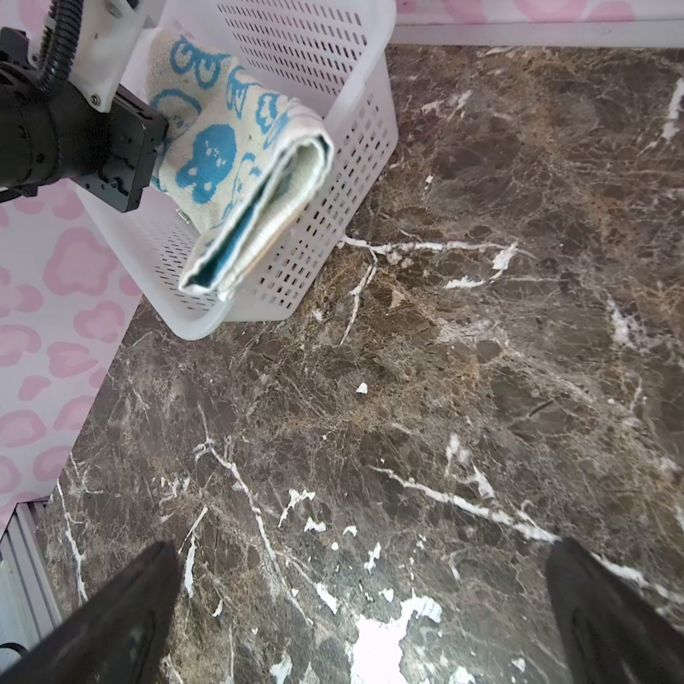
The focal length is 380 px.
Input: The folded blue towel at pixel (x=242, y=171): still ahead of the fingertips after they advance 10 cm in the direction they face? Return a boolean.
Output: True
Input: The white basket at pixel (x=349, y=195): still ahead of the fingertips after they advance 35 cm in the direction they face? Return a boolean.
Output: False
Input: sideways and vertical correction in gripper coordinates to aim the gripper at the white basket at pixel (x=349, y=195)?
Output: Left 0.5 cm, then up 4.6 cm
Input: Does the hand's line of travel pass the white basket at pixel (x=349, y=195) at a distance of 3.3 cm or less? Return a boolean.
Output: False
